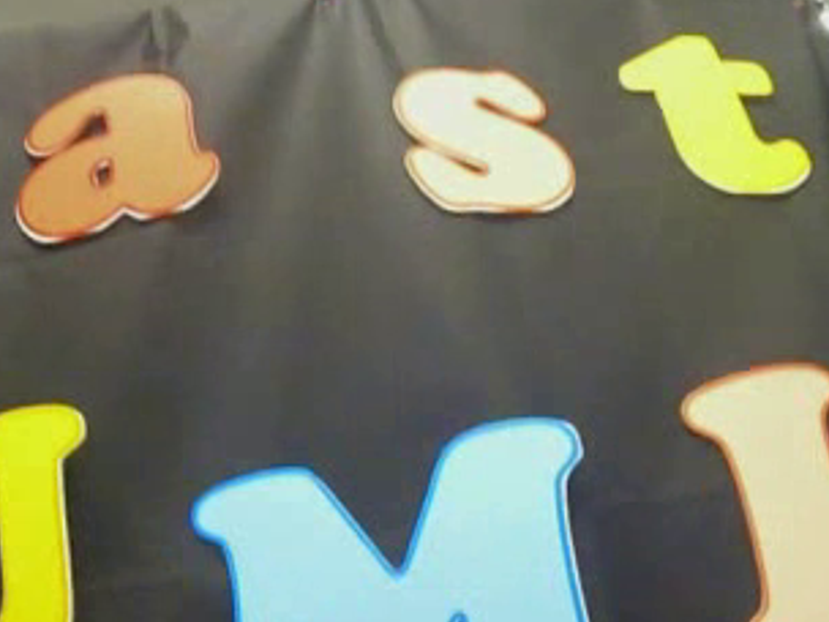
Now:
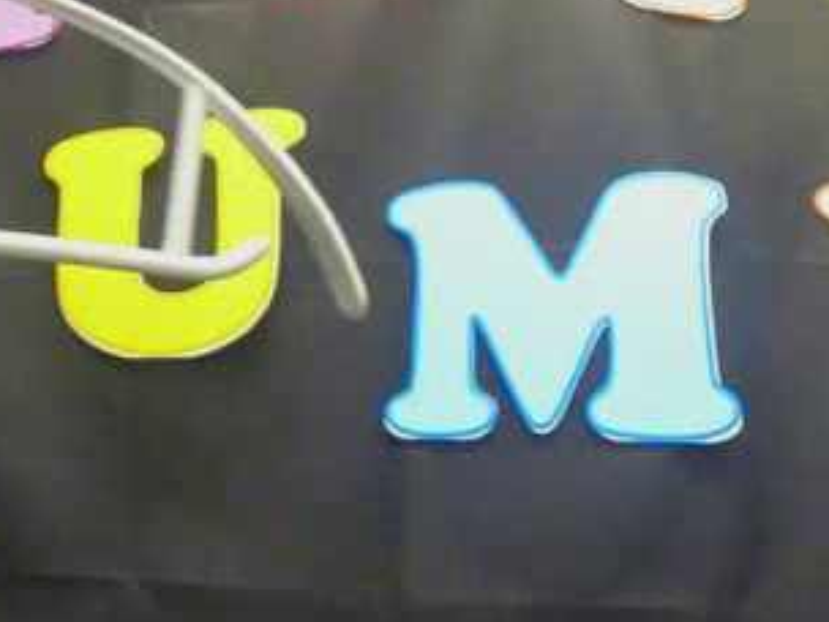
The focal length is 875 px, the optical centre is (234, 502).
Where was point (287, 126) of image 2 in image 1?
[67, 426]
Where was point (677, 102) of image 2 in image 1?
[510, 322]
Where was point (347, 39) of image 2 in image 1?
[131, 301]
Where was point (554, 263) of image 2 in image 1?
[391, 559]
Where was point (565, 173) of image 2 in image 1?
[392, 440]
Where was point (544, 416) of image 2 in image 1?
out of view
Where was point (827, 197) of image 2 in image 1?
[695, 407]
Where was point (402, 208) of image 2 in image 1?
[210, 511]
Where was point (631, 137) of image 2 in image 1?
[462, 378]
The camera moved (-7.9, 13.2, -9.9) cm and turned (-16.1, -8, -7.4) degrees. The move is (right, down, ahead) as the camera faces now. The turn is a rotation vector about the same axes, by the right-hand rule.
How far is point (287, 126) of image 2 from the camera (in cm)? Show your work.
Same point in image 1: (67, 426)
Lens distortion: too large to triangulate
Estimated depth: about 86.2 cm
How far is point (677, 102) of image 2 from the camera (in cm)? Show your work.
Same point in image 1: (510, 322)
Lens distortion: too large to triangulate
Estimated depth: about 73.7 cm
